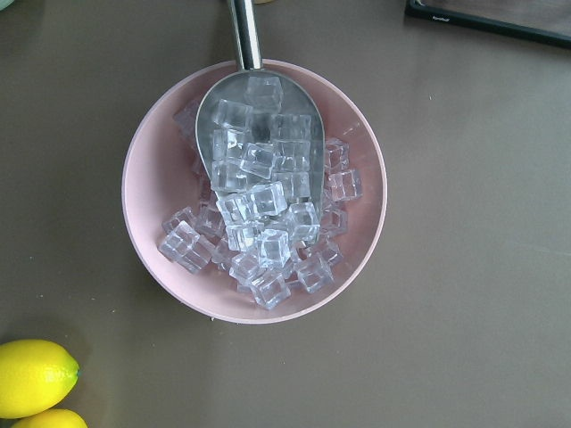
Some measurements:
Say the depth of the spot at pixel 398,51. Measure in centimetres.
40.0cm.
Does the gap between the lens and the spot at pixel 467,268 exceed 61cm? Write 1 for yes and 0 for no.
0
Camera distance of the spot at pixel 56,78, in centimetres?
40.2cm.
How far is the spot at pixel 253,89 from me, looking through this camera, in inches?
12.2in.
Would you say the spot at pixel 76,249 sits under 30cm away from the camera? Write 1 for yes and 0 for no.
0
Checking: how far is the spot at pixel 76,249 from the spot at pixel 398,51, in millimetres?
372mm.
